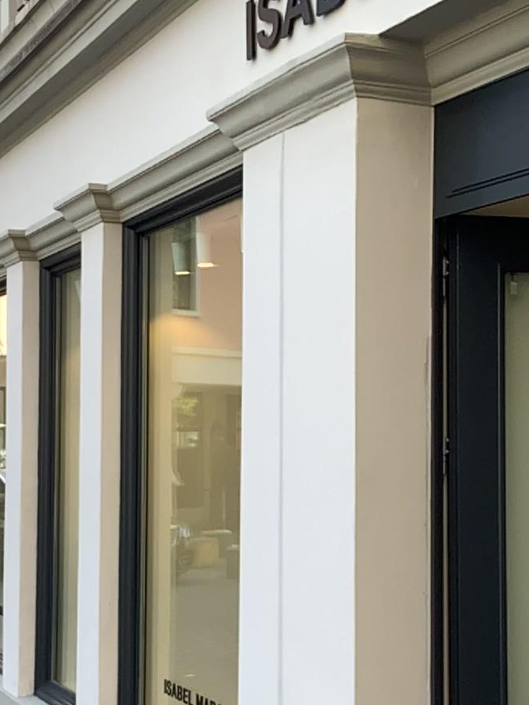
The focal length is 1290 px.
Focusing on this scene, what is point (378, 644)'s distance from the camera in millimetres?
3451

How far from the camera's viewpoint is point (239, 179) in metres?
4.17

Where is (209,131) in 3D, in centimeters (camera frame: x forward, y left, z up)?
(423, 18, 72)

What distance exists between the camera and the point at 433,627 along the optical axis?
141 inches

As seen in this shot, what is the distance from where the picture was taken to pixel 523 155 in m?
3.54

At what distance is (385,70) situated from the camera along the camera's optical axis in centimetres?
351

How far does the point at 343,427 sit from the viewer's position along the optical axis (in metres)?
3.53

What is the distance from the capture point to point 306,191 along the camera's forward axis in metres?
3.68

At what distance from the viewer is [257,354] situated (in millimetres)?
3764

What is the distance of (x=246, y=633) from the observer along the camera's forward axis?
373 cm
